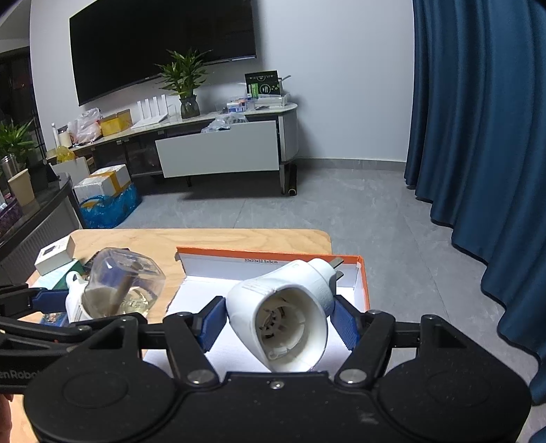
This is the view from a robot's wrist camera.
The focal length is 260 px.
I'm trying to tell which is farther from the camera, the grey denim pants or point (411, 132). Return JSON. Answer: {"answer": null}
Depth comparison between point (477, 325) and point (398, 212): which is farther? Return JSON. Answer: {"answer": "point (398, 212)"}
Does the photo show a white lamp-socket adapter? Return JSON. Answer: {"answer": true}
How far does point (319, 105) lie from the point of view of this shot? Use metres. Return JSON. Answer: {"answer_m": 1.51}
